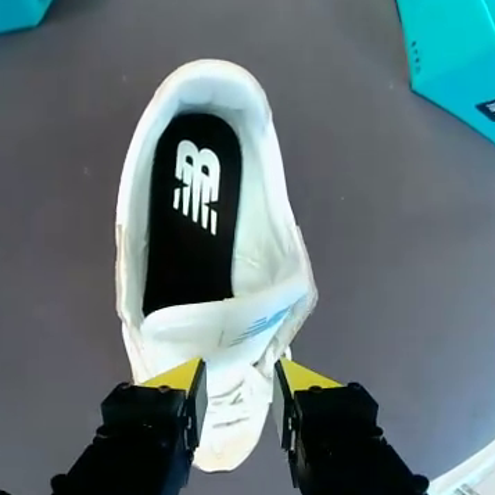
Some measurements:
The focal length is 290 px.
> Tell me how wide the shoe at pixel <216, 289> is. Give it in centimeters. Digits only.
9.3
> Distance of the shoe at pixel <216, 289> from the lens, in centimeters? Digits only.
19.5
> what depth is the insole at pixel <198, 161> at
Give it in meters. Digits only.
0.179
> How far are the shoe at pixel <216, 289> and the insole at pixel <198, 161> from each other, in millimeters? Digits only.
85
